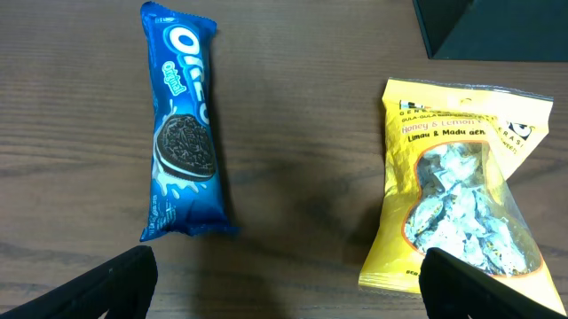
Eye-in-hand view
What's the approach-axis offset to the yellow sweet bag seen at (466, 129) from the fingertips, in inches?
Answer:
3.9
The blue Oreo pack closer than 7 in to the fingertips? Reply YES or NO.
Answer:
YES.
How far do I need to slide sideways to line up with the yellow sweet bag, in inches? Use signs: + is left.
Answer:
-4.5
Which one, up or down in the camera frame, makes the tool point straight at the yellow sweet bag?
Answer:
up
